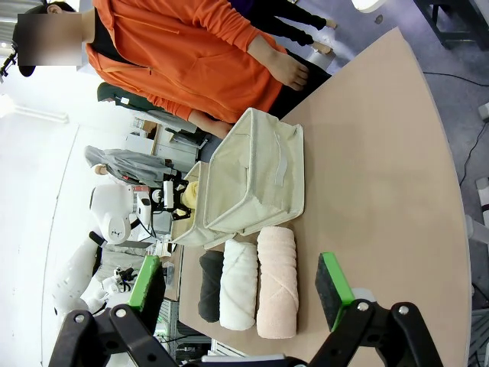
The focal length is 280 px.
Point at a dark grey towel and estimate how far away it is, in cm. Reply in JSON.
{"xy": [211, 260], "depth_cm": 77.8}
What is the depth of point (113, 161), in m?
2.814
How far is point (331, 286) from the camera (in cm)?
11.4
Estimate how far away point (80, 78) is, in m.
3.679
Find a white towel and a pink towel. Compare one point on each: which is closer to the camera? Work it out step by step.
White towel: pixel (240, 269), depth ≈ 62.9 cm
Pink towel: pixel (279, 296), depth ≈ 47.7 cm
Depths: 47.7 < 62.9
Answer: pink towel
